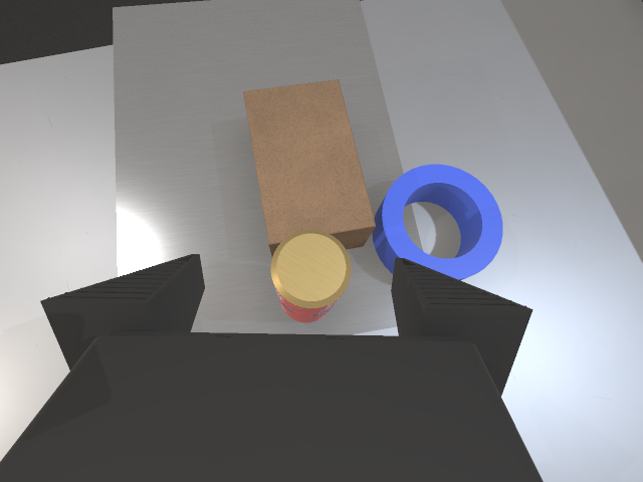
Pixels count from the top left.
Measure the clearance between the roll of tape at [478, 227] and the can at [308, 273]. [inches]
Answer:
about 2.3 inches
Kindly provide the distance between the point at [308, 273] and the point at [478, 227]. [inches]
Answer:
about 7.9 inches
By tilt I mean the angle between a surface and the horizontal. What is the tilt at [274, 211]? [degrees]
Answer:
about 0°
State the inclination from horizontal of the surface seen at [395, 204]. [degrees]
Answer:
about 0°
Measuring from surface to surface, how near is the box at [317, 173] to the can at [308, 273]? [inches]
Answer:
about 0.5 inches
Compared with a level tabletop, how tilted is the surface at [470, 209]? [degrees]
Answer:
about 90°
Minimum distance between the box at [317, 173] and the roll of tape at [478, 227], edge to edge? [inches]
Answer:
about 0.5 inches
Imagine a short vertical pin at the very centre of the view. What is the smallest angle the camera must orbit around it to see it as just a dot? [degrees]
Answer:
about 17°
